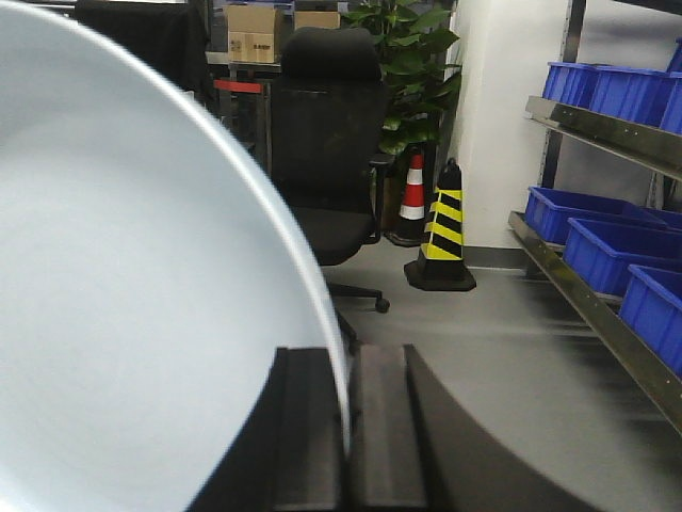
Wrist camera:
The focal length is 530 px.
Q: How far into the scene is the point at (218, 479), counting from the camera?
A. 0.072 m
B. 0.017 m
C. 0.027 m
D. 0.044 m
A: A
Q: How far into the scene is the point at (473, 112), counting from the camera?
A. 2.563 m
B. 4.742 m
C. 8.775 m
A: A
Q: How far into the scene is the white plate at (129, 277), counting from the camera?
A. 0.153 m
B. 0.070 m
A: A
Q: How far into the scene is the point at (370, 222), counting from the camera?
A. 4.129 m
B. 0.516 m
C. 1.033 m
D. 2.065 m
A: D
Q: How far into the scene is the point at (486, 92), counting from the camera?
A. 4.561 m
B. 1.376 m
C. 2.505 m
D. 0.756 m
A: C
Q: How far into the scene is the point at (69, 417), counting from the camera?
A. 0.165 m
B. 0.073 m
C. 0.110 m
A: A
